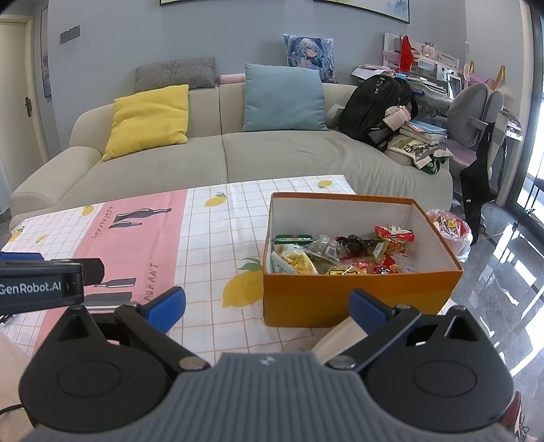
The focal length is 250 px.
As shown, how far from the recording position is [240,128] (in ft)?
4.409

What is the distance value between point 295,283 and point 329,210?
22.2cm

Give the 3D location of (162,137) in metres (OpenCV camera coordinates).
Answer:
(-0.498, -0.429, 1.067)

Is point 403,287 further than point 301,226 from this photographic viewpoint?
No

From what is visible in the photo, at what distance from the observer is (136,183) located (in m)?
0.811

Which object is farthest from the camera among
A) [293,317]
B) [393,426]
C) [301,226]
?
[301,226]

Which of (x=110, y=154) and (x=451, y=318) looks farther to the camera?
(x=110, y=154)

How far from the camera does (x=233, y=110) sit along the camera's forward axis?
4.306ft

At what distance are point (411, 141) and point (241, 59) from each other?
1.101 m

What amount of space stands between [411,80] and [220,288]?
1.391 metres

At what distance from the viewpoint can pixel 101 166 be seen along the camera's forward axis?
993 mm

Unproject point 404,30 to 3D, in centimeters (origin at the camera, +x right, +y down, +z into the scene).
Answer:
(100.9, -147.9, 125.3)

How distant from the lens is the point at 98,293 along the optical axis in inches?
16.14

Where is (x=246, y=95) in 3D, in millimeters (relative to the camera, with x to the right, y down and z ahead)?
(-118, -709, 1220)

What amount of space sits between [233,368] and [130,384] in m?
0.026

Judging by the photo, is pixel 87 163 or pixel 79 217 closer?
pixel 79 217

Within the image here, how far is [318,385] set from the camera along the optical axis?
4.8 centimetres

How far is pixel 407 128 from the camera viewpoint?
1.029 meters

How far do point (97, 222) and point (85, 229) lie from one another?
0.043 metres

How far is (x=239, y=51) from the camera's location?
4.232ft

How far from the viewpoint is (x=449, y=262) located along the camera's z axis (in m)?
0.328

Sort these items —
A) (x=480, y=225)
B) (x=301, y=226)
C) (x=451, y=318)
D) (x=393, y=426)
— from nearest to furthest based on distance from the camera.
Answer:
(x=393, y=426) < (x=451, y=318) < (x=301, y=226) < (x=480, y=225)

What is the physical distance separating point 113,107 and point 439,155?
5.657ft
